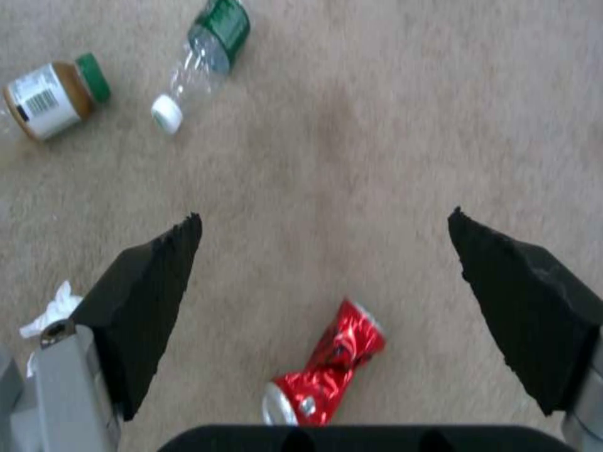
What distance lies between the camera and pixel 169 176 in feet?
1.212

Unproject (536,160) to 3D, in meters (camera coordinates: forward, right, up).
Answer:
(0.413, 0.321, 0.068)

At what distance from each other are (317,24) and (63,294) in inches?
16.15

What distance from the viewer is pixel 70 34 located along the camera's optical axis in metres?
0.420

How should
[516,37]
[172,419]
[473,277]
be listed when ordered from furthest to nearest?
[516,37] → [172,419] → [473,277]

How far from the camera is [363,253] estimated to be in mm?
358

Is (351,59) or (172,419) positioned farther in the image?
(351,59)

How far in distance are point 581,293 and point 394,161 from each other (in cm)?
33.4

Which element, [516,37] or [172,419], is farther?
[516,37]

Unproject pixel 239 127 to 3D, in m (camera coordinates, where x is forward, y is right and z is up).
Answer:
(0.396, -0.081, 0.097)

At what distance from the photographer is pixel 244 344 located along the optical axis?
318 millimetres

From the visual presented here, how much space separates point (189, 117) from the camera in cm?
39.5

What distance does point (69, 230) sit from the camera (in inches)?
13.46

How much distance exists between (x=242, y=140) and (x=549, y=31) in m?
0.506

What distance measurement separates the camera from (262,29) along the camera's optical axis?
0.446 meters

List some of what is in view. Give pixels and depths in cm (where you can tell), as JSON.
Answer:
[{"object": "white tissue", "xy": [48, 311], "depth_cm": 29.4}, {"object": "clear green-labelled bottle", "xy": [207, 50]}, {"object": "crushed red can", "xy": [326, 371], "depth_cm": 28.2}, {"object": "brown green-capped bottle", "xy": [50, 100], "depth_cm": 33.7}]

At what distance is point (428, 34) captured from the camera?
467 mm

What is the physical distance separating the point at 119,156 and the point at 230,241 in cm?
16.3
